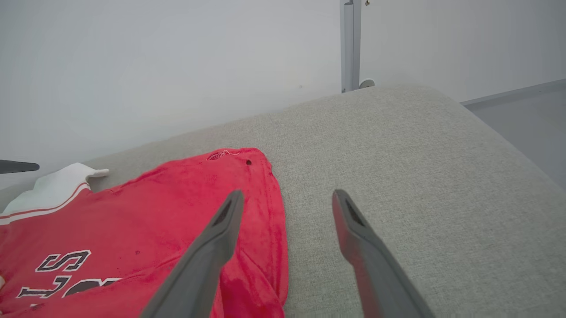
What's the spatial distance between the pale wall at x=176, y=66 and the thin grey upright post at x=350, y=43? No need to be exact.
16 inches
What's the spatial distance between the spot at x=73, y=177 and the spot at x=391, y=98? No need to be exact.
21 inches
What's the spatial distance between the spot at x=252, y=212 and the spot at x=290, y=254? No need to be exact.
2 inches
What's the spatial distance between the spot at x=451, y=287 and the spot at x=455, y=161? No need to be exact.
5 inches
